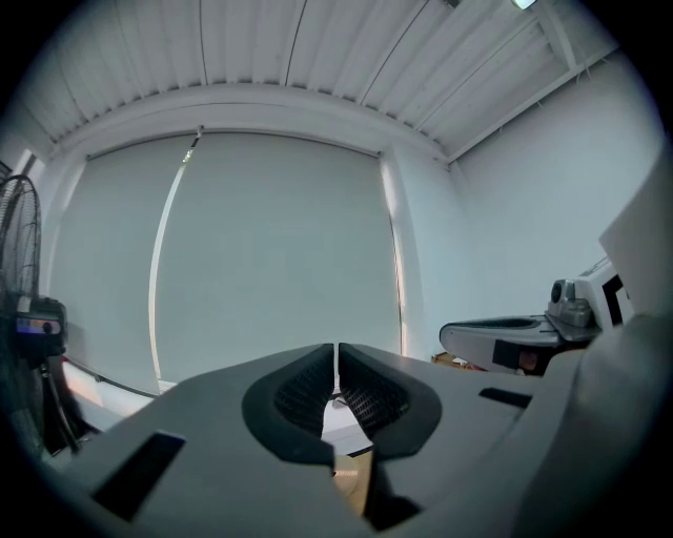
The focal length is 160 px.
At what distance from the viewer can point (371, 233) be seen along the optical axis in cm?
143.4

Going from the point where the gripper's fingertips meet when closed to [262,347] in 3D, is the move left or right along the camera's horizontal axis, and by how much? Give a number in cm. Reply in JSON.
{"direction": "left", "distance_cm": 52.8}

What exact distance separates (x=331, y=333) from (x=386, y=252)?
2.867ft

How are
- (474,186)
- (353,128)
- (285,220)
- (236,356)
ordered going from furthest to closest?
(474,186) → (353,128) → (285,220) → (236,356)

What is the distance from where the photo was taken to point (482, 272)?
1.619 meters

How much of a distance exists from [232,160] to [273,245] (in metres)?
0.899

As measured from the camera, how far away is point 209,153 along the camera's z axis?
101.4 cm

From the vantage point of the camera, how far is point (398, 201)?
4.815ft

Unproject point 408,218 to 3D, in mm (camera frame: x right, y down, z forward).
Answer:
(658, -459, 1362)

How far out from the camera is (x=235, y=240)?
40.34 inches

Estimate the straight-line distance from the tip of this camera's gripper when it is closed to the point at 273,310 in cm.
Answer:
106.9

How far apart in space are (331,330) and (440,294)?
3.388ft

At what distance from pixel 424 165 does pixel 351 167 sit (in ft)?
3.158

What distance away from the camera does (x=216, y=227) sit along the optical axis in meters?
0.985

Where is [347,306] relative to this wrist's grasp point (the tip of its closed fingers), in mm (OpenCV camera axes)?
(73, 256, 1129)

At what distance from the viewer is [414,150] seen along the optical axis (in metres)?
1.630

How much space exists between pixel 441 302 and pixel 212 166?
2374 millimetres

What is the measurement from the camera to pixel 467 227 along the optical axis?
173.5cm

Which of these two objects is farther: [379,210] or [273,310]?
[379,210]

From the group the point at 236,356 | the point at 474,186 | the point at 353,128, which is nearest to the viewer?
the point at 236,356

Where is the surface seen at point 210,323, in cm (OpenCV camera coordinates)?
(-86.0, 37.9, 88.0)

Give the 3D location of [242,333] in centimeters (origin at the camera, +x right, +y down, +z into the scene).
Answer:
(-64.8, 45.3, 94.4)

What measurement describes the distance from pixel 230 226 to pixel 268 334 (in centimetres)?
83.2

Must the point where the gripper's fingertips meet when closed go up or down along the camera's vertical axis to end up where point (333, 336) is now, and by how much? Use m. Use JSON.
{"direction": "down", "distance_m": 0.479}

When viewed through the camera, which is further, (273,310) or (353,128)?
(353,128)

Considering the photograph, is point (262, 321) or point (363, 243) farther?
point (363, 243)

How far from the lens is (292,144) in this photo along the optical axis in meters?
1.310
